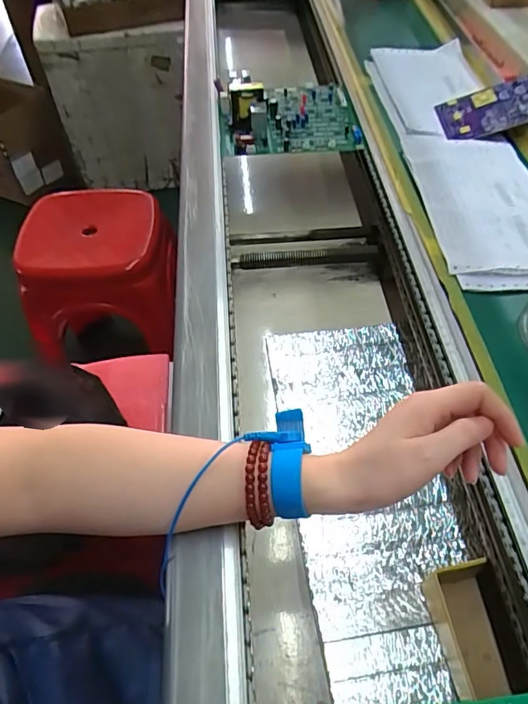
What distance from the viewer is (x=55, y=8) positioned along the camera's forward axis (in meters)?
1.771

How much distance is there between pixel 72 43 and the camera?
1656mm

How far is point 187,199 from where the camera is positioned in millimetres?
570

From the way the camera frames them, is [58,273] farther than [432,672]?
Yes

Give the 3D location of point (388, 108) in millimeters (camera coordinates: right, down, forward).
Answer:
(173, -332, 706)

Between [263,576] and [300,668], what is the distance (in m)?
0.077

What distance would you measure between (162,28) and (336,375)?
1625 millimetres

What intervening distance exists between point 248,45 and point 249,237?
2.982ft

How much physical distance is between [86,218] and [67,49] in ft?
2.944

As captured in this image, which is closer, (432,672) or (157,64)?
(432,672)

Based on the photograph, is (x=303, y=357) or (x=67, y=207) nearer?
(x=303, y=357)

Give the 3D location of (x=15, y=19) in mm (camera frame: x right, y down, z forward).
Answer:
(-1029, -1379, 2276)

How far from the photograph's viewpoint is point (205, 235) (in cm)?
53.8

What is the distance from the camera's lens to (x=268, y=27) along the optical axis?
1.336 m

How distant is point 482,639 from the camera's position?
365mm

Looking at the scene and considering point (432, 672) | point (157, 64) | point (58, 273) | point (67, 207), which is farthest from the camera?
point (157, 64)

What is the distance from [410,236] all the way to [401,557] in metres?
0.321

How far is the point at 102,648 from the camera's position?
39.8 cm

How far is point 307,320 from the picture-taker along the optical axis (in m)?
0.613

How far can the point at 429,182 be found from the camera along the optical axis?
1.880 feet

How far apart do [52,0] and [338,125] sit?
1.562m

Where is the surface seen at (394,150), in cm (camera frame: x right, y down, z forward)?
(16.1, -24.4, 62.2)

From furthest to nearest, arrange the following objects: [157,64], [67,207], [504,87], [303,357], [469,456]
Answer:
[157,64], [67,207], [504,87], [303,357], [469,456]
